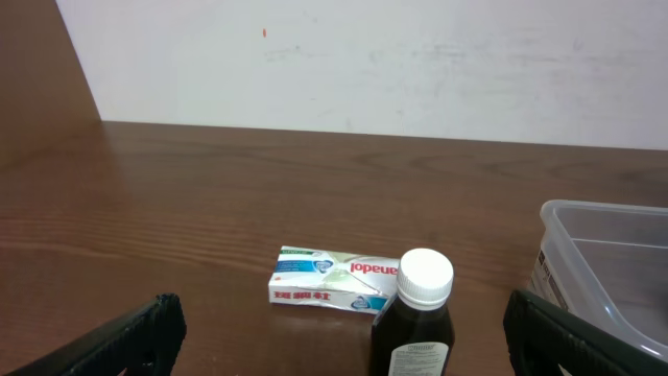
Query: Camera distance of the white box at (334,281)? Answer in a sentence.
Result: I'd say 28.1 centimeters.
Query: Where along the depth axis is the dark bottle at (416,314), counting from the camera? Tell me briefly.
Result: Depth: 18.7 centimeters.
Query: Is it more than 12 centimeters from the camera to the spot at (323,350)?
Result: yes
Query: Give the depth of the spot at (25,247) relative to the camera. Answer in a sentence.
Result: The depth is 35.9 centimeters.
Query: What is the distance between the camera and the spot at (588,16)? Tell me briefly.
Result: 48.4 centimeters or so.
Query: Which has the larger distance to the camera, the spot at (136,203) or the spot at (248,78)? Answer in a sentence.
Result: The spot at (248,78) is further away.
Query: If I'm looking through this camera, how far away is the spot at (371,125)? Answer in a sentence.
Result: That's 61.4 centimeters.
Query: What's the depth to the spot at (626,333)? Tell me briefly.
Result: Looks like 16.0 centimeters.
